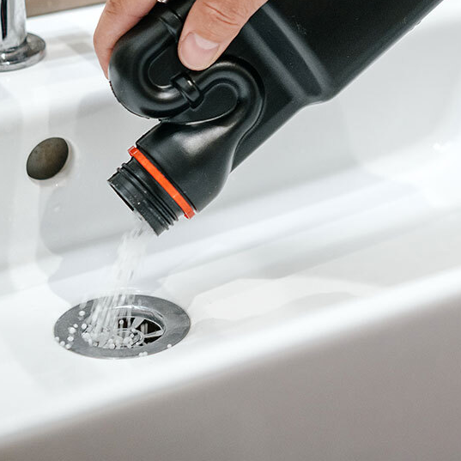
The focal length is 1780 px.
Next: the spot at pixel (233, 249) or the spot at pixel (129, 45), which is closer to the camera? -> spot at pixel (129, 45)
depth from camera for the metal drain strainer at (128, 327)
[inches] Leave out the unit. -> 35.1
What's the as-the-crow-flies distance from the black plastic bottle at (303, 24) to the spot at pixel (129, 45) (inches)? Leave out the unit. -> 3.2
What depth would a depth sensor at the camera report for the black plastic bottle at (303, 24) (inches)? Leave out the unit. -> 32.1
